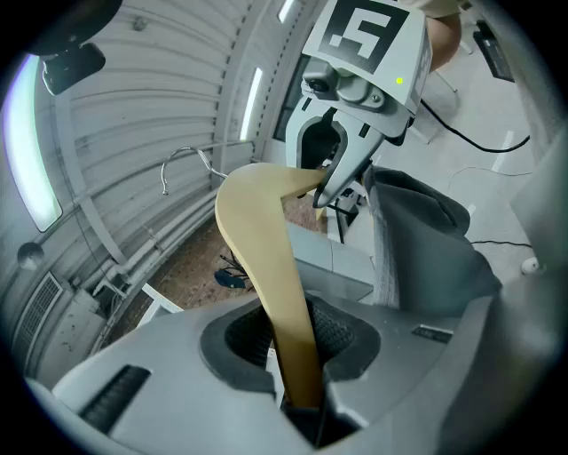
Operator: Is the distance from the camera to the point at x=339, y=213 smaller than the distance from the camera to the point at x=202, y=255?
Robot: no
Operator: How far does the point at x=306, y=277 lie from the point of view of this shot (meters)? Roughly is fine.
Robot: 1.4 metres
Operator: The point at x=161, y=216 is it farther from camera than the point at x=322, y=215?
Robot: no
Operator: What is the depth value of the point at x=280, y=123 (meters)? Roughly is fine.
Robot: 3.2 metres
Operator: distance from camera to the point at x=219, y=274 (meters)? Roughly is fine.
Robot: 1.0 metres
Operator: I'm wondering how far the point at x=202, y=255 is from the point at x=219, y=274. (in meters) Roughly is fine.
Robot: 0.8 metres
